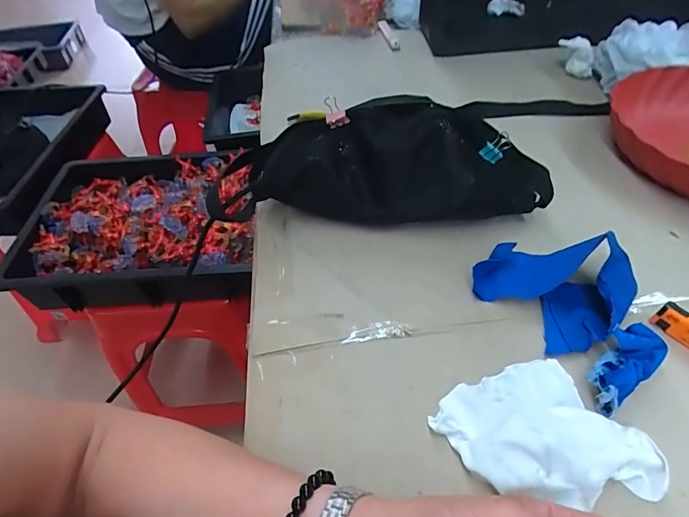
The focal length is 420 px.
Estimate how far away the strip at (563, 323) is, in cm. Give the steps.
Edges: (500, 243), (646, 380)
Real size ≈ 15.5 cm
Size in pixels = √((646 - 500)² + (380 - 243)²) = 200 px
Distance from the camera = focal length × real size / size in pixels = 420 × 15.5 / 200 = 32.5 cm
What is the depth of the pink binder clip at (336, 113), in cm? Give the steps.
Edges: (326, 97), (341, 126)
Real size ≈ 3.0 cm
Size in pixels = √((341 - 326)² + (126 - 97)²) = 33 px
Distance from the camera = focal length × real size / size in pixels = 420 × 3.0 / 33 = 38.2 cm
